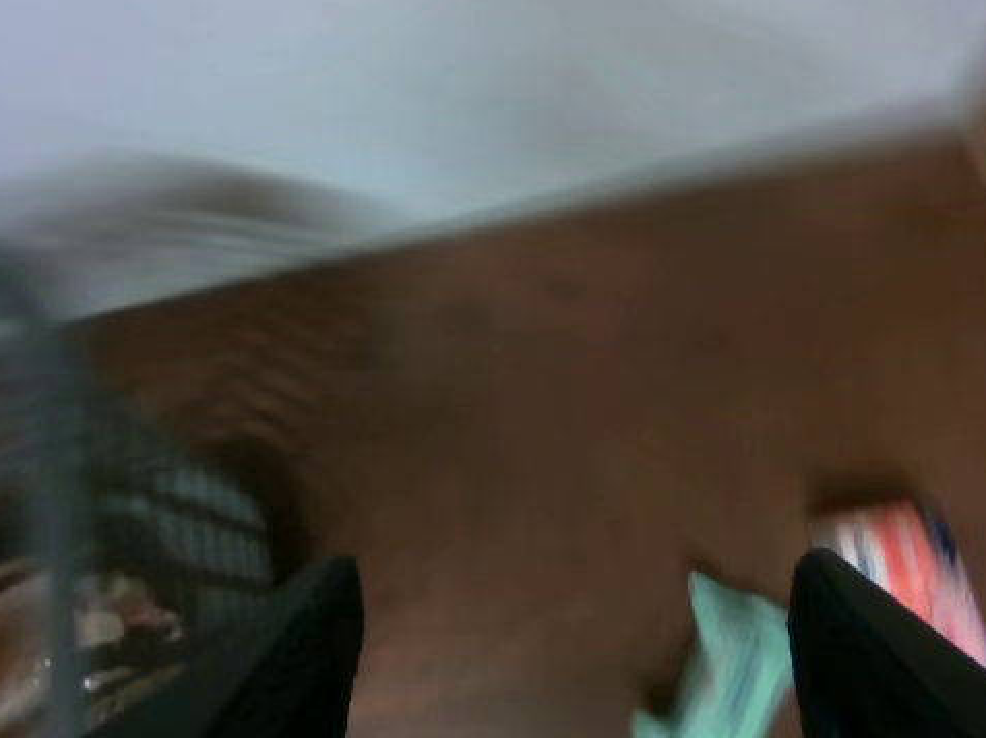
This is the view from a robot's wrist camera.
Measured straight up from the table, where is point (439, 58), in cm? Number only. 18.4
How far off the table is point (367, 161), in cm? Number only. 10.6
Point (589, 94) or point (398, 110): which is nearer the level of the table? point (589, 94)
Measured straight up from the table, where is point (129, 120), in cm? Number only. 18.7
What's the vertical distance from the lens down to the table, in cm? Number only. 49.6
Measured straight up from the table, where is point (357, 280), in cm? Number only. 0.0
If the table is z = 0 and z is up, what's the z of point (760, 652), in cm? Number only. 3.4
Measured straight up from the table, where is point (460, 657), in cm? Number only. 0.0
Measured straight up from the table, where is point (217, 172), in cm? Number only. 12.8
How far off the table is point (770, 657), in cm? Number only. 3.2
